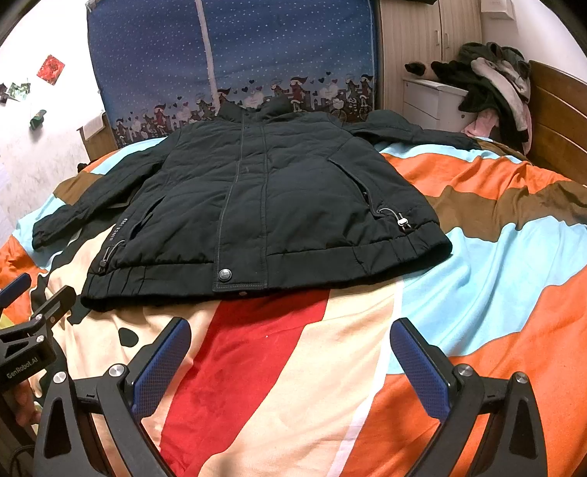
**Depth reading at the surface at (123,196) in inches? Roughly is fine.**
Roughly 18 inches from the viewpoint.

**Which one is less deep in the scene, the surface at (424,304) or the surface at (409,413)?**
The surface at (409,413), it seems.

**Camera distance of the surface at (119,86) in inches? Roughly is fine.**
It's roughly 35 inches from the lens.

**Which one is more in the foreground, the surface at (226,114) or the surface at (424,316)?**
Should be the surface at (424,316).

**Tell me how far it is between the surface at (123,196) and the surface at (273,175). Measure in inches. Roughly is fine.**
approx 15 inches

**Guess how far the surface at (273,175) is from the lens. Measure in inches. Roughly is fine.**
Looks like 14 inches.

